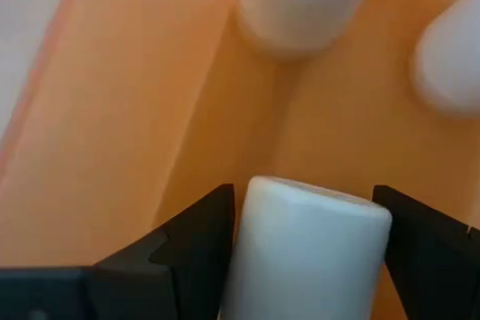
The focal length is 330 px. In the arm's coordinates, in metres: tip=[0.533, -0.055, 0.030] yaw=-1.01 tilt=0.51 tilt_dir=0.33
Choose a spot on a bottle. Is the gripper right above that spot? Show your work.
Bottle: at (297, 260)
Spot straight below the gripper: (305, 199)
Error right in the picture ≈ -0.009 m
Error up in the picture ≈ -0.014 m
Picture right, in the arm's axes = (cos(yaw), sin(yaw)) = (cos(-1.01), sin(-1.01)) = (0.532, -0.847)
Picture up, in the arm's axes = (-sin(yaw), cos(yaw)) = (0.847, 0.532)
Move = error right * picture right + error up * picture up = -0.009 * (0.532, -0.847) + (-0.014) * (0.847, 0.532) = (-0.017, 0.000) m
Goal = tip + move = (0.533, -0.055) + (-0.017, 0.000) = (0.516, -0.055) m
Distance to move = sqrt((-0.017)^2 + 0.000^2) = 0.017 m
Lined up (within 0.02 m)? 0.017 < 0.02, so yes
